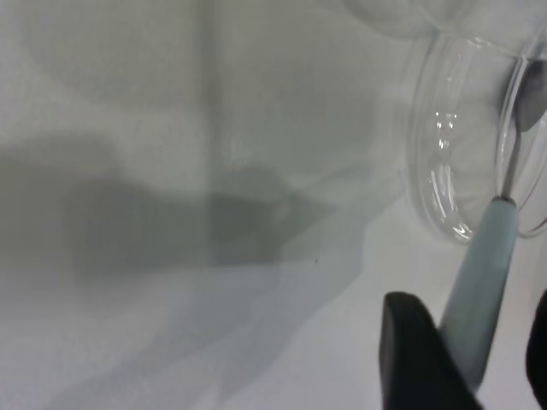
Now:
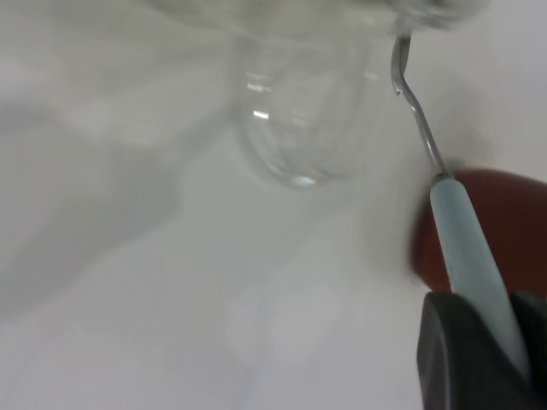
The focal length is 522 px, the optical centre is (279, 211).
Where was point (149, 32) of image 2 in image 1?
[347, 46]
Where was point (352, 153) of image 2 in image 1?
[521, 181]
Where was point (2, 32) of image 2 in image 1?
[209, 48]
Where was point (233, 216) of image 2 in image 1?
[402, 256]
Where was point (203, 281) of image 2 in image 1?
[367, 331]
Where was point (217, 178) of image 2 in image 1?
[392, 214]
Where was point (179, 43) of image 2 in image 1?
[374, 59]
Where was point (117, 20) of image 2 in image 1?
[319, 34]
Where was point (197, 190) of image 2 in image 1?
[372, 228]
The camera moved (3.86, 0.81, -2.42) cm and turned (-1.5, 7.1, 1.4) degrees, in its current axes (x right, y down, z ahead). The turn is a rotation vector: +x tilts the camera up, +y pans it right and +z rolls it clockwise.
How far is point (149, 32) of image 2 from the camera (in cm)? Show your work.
Match in image 1: (347, 46)
Lens distortion: small
Without the rotation = (347, 46) rotated by (1.5, -7.1, -1.4) degrees = (278, 31)
Disparity in x = 278 - 149 = 129 px
Pixels from centre = 278 - 279 = -1 px
Depth = (focal length × move right - pixels from centre × move ahead) / disparity = (522 × 3.86 - (-1) × (-2.42)) / 129 = (2014.92 - 2.42) / 129 = 2012.5 / 129 = 15.6 cm
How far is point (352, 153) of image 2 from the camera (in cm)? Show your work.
Match in image 1: (521, 181)
Lens distortion: small
Without the rotation = (521, 181) rotated by (1.5, -7.1, -1.4) degrees = (446, 164)
Disparity in x = 446 - 352 = 94 px
Pixels from centre = 446 - 279 = 167 px
Depth = (focal length × move right - pixels from centre × move ahead) / disparity = (522 × 3.86 - 167 × (-2.42)) / 94 = (2014.92 - (-404.14)) / 94 = 2419.06 / 94 = 25.7 cm
